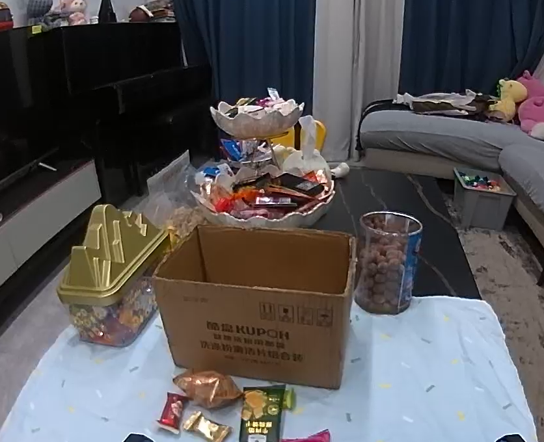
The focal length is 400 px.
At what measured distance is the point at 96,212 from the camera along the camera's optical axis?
597 millimetres

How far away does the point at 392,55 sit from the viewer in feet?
8.571

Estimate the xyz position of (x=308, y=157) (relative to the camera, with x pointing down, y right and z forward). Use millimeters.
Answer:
(-175, 94, 1089)

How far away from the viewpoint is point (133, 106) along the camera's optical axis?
1935mm

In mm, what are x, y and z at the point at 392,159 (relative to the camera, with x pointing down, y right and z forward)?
(-348, 632, 2082)

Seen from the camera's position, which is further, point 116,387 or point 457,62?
point 457,62

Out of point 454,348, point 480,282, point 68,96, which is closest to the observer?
point 454,348

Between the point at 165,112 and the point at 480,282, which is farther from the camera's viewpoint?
the point at 165,112

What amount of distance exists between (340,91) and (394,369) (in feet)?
8.090

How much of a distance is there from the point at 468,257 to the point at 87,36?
220.2cm

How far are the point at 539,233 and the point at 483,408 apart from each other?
127.4 centimetres

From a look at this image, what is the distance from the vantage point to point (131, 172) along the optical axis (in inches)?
94.69

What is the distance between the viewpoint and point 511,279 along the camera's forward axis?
1378 millimetres

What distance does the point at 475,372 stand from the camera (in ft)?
1.560

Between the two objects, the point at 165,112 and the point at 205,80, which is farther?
the point at 205,80

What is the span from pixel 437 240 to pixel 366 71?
85.29 inches

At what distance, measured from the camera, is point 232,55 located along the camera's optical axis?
2737mm

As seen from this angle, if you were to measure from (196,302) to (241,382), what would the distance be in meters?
0.130

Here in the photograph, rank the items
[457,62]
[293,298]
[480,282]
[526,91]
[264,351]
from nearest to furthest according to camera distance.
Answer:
[293,298]
[264,351]
[480,282]
[526,91]
[457,62]

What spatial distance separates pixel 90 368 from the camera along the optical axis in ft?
1.763

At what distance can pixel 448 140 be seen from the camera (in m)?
1.926

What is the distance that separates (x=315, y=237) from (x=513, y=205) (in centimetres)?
169.5

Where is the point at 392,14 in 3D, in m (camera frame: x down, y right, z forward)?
(-1.504, 0.762, 2.481)
